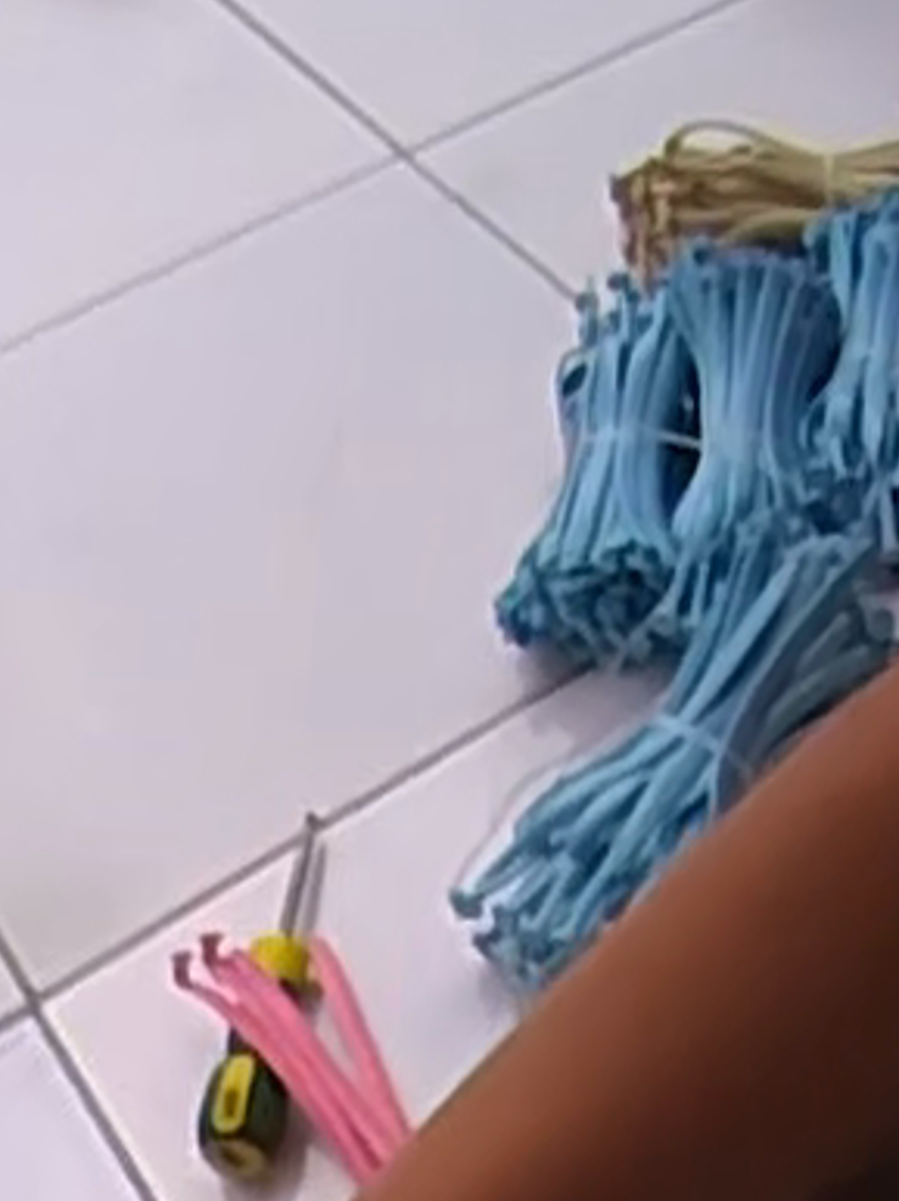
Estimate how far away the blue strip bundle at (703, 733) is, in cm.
89.1
